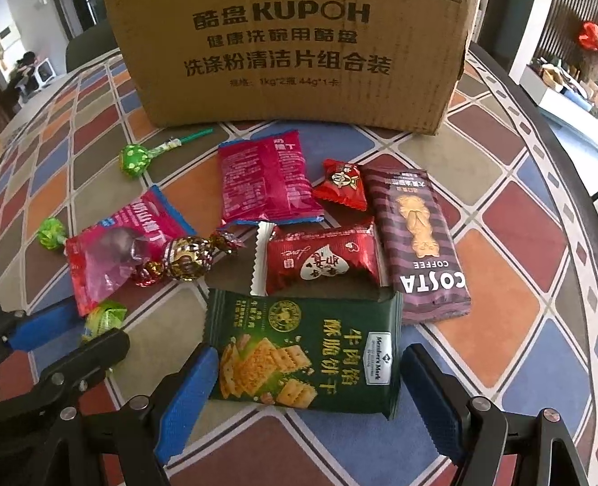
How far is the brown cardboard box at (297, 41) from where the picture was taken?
132 mm.
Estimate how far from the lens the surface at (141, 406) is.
65 mm.
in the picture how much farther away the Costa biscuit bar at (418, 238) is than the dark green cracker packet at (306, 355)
24 mm.
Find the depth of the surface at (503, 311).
117 mm.
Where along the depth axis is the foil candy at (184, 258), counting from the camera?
121 mm.
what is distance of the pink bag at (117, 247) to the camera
125 mm.
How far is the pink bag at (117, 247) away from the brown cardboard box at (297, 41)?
153 mm.
